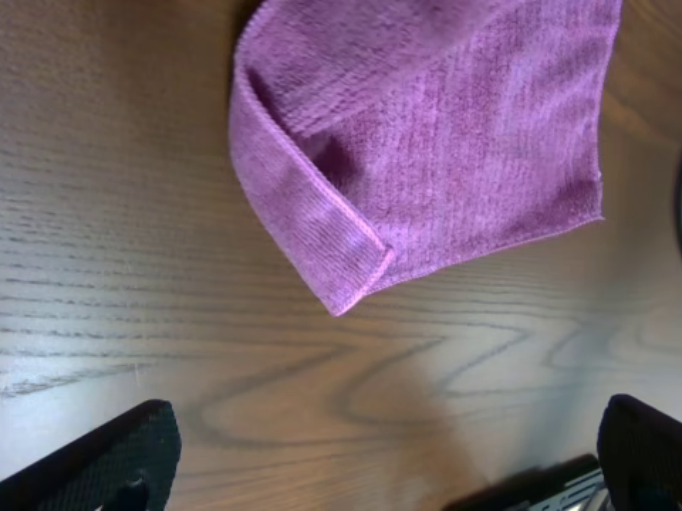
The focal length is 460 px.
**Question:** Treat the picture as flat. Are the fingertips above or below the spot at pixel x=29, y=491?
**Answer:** In the picture, the fingertips are above the spot at pixel x=29, y=491.

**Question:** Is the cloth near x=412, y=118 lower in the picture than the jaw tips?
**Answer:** No.

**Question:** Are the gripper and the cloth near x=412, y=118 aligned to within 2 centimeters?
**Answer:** No

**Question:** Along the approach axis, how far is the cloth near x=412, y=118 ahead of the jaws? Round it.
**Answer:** Looks like 7 inches.

